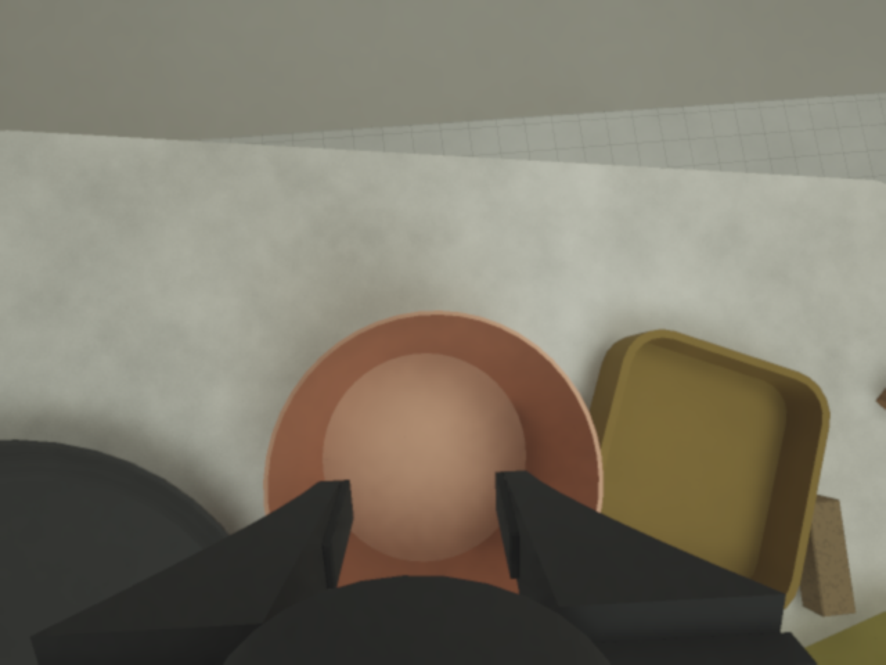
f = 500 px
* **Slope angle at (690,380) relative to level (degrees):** 0°
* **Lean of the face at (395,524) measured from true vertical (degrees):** 90°
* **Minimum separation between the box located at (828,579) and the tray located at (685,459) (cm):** 0.7 centimetres
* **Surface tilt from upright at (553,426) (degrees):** 8°
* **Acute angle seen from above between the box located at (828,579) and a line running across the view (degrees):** 86°
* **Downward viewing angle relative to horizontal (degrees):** 81°
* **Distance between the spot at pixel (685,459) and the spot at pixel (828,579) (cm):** 9.5 centimetres
